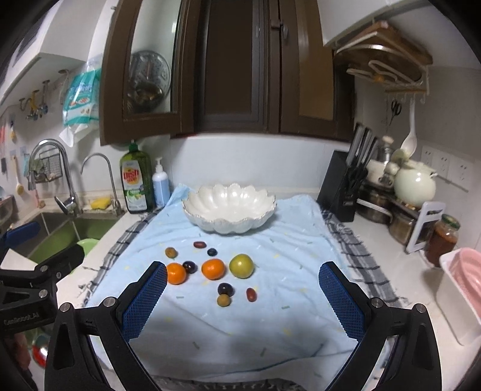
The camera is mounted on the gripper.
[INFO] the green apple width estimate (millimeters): 50
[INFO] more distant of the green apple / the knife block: knife block
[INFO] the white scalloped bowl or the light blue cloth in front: light blue cloth
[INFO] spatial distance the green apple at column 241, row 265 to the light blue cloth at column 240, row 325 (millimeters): 118
